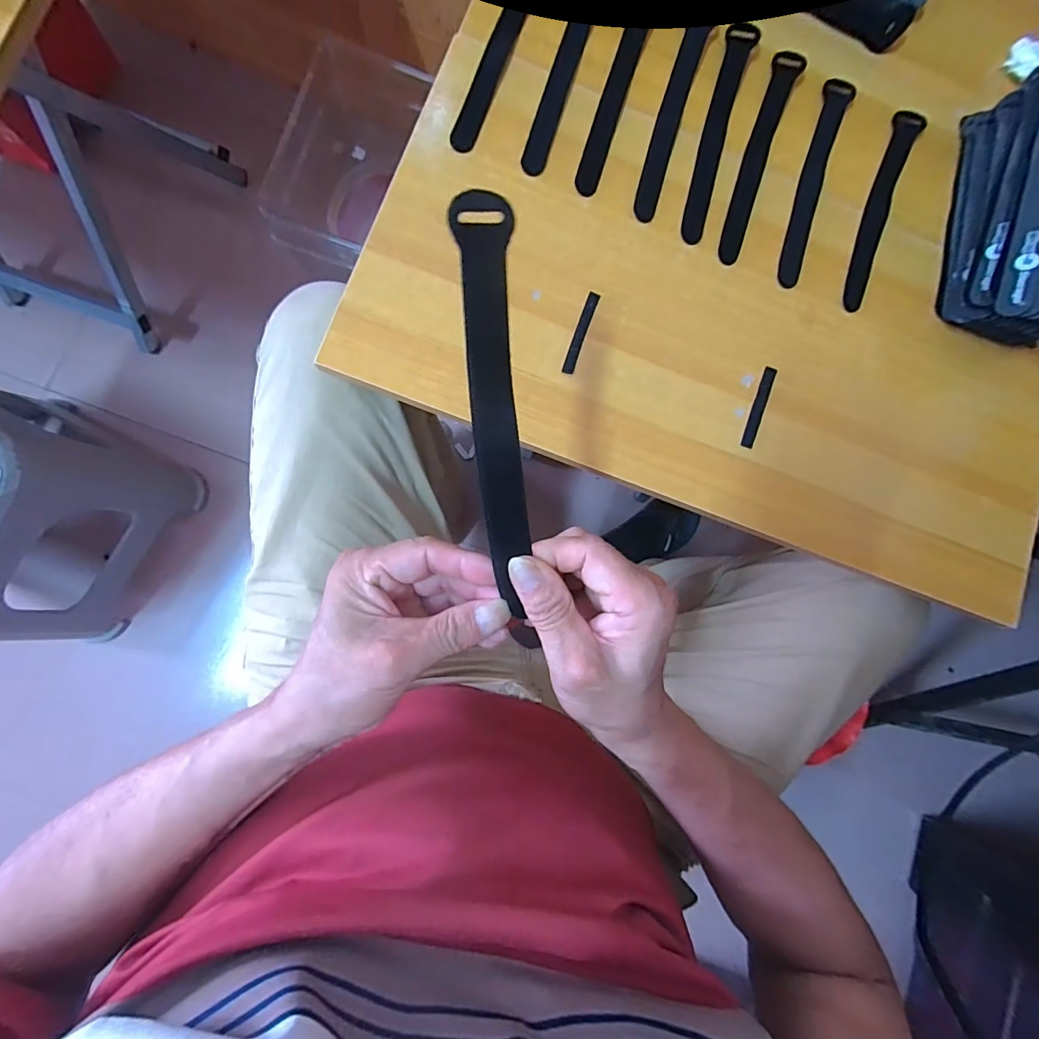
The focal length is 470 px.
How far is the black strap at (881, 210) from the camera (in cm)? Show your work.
Edge pixels: (913, 112), (842, 306)
Physical span: about 17.4 cm
Span in the image = sqrt((913 - 842)^2 + (306 - 112)^2) = 207 px
Distance from the camera = focal length * physical span / span in the image = 470 * 17.4 / 207 = 39.5 cm
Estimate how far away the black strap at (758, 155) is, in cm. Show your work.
Edge pixels: (792, 52), (719, 260)
Physical span: about 18.1 cm
Span in the image = sqrt((792 - 719)^2 + (260 - 52)^2) = 220 px
Distance from the camera = focal length * physical span / span in the image = 470 * 18.1 / 220 = 38.7 cm
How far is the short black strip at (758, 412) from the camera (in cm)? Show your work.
Edge pixels: (771, 367), (744, 448)
Physical span: about 6.8 cm
Span in the image = sqrt((771 - 744)^2 + (448 - 367)^2) = 85 px
Distance from the camera = focal length * physical span / span in the image = 470 * 6.8 / 85 = 37.6 cm
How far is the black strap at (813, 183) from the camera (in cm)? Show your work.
Edge pixels: (842, 80), (779, 284)
Physical span: about 17.9 cm
Span in the image = sqrt((842 - 779)^2 + (284 - 80)^2) = 214 px
Distance from the camera = focal length * physical span / span in the image = 470 * 17.9 / 214 = 39.3 cm
